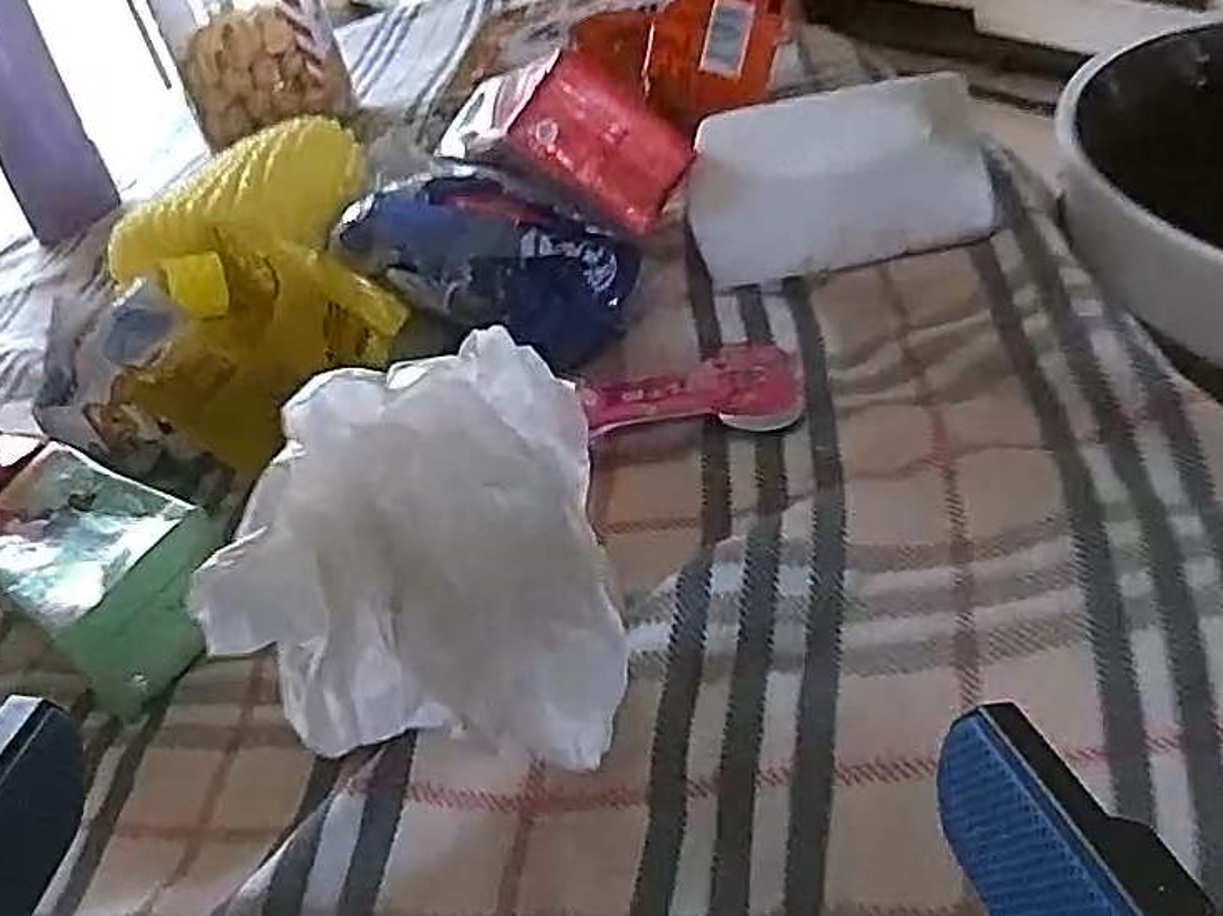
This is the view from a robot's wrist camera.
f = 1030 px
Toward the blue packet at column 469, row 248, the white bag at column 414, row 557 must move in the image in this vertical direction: up.
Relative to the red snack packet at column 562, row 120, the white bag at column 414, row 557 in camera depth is closer.
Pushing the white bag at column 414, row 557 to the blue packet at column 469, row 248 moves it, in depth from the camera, farther
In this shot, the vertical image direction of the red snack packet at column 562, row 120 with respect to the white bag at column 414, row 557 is up.
